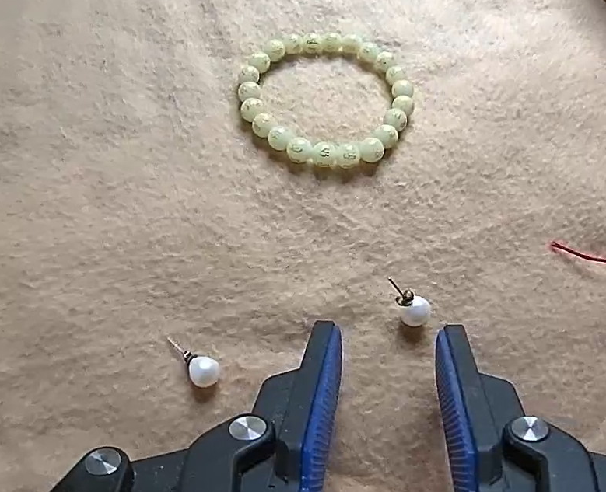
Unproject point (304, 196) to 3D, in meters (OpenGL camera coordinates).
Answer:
(0.000, 0.015, -0.149)

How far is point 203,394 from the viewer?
0.421 ft

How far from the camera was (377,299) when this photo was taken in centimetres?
13.9

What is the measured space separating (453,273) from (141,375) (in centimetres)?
9.8

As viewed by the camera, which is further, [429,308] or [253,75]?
[253,75]

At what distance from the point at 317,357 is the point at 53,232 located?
95 mm

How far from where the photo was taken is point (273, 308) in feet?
0.449

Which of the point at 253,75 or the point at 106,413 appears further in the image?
the point at 253,75

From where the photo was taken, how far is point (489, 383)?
94 mm

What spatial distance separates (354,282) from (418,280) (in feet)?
0.065

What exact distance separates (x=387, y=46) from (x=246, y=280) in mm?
105

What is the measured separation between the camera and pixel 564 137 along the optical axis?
16.4 cm

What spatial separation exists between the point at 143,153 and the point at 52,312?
5.9 centimetres

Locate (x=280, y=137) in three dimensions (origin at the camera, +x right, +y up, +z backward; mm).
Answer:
(-8, 34, -150)

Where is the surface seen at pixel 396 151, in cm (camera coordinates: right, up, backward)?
(3.1, 3.1, -15.5)

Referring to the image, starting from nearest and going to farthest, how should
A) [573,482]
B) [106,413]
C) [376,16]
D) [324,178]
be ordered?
[573,482], [106,413], [324,178], [376,16]

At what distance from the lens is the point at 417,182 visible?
152mm

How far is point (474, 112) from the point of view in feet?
0.534

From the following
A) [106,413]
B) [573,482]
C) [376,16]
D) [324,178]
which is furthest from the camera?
[376,16]

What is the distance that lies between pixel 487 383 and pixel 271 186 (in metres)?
0.088

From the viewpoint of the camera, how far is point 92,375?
128 mm

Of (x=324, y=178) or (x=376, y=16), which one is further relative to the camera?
(x=376, y=16)

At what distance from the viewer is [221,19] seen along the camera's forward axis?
0.564ft
